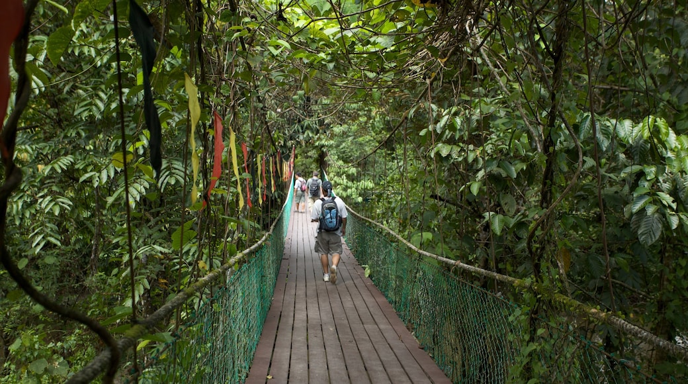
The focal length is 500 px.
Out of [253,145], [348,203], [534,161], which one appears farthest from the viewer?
[348,203]

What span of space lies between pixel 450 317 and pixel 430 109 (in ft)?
4.09

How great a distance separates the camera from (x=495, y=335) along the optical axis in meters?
2.39

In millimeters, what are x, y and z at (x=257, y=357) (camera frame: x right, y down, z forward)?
(-563, 1068, 3223)

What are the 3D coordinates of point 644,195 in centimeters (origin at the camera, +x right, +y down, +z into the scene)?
(140, 2, 232)

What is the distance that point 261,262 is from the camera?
13.0ft

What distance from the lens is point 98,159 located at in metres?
3.41

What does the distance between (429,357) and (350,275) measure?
3.08m

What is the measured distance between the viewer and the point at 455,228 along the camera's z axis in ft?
13.2

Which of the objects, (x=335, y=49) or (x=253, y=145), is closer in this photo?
(x=335, y=49)

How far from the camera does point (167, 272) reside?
3.95 metres

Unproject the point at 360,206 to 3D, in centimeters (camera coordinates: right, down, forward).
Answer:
(36, 31, 1075)

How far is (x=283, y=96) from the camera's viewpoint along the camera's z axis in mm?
6344

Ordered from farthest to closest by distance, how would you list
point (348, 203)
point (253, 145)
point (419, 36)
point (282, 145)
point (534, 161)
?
point (348, 203) > point (282, 145) > point (253, 145) > point (419, 36) > point (534, 161)

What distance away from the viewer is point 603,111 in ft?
12.5

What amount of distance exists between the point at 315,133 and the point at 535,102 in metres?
10.3

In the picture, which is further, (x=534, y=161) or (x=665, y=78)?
(x=665, y=78)

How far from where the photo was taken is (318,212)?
586 cm

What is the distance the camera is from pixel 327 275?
232 inches

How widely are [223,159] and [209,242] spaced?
0.98 meters

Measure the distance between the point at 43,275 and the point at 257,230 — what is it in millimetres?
2028

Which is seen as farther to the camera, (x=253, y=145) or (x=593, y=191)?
(x=253, y=145)

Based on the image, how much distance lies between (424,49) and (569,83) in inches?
38.8
